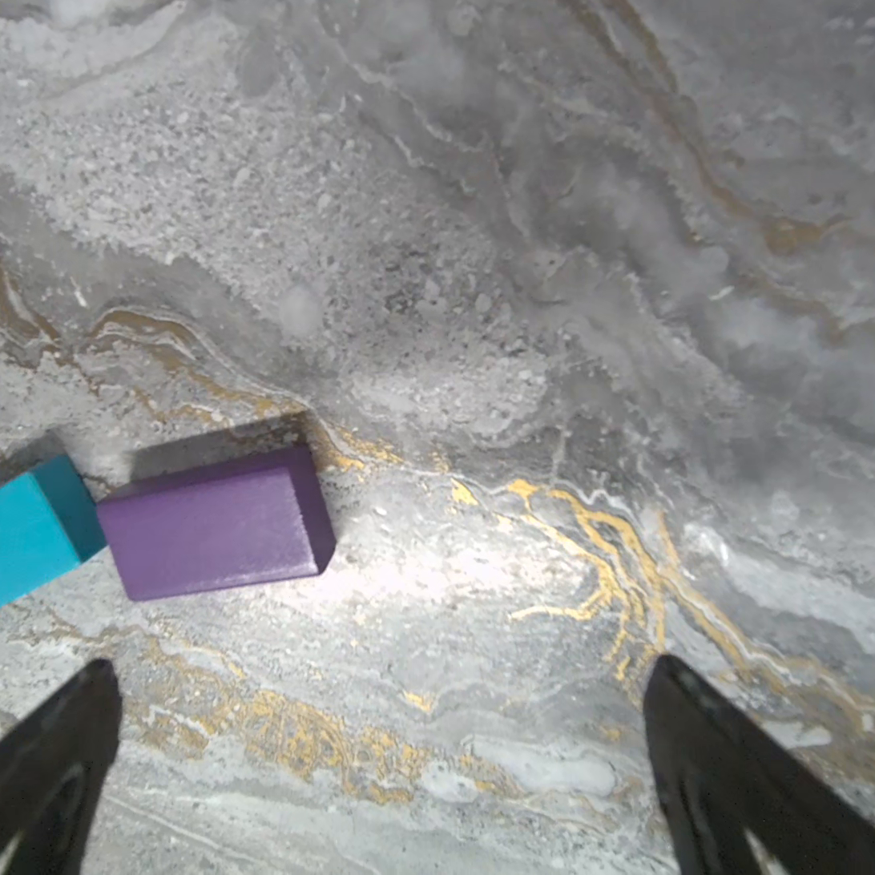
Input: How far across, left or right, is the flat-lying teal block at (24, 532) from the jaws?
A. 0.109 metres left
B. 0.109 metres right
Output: A. 0.109 metres left
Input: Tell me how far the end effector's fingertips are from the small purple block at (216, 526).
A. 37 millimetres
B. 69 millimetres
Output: B. 69 millimetres
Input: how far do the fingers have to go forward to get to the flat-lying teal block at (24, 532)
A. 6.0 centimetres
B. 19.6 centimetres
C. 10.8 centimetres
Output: A. 6.0 centimetres
